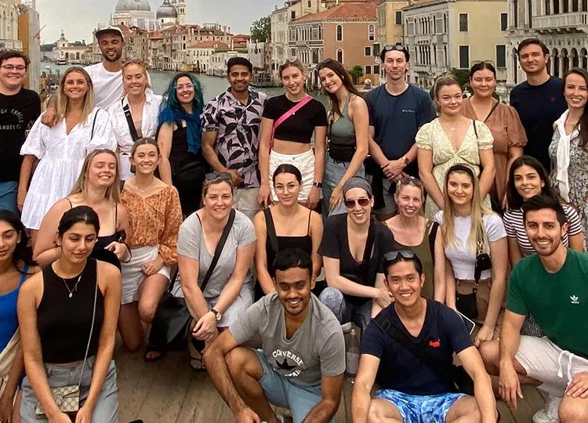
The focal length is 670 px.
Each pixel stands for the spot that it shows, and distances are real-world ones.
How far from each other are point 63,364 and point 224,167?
1.67 m

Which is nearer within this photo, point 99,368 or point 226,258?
point 99,368

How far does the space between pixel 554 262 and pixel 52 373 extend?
1852 mm

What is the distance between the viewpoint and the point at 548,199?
2.40 m

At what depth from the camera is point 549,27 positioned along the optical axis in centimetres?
1988

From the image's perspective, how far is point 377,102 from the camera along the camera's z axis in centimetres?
371

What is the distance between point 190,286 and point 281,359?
0.65 meters

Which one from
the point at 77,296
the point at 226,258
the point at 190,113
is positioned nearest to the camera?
the point at 77,296

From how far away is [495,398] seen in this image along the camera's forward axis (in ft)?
8.40

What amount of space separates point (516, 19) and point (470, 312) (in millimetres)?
22183

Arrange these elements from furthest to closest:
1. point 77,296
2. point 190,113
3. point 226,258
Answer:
point 190,113 > point 226,258 > point 77,296

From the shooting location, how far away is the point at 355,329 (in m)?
3.31

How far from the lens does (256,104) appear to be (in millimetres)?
3785

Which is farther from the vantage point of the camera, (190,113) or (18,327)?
(190,113)

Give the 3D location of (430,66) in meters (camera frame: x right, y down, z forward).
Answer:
(6.98, -7.46, 34.12)

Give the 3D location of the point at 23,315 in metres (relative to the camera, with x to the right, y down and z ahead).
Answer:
(-0.94, 0.36, 2.32)

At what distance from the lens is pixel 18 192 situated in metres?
3.54

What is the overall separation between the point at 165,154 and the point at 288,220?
919 mm

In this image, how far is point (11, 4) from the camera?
96.4ft

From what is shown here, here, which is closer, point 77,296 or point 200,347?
point 77,296

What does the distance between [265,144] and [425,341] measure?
1.67 m

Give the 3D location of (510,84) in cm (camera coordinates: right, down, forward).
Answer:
(746, -436, 2289)

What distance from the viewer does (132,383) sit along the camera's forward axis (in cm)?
301
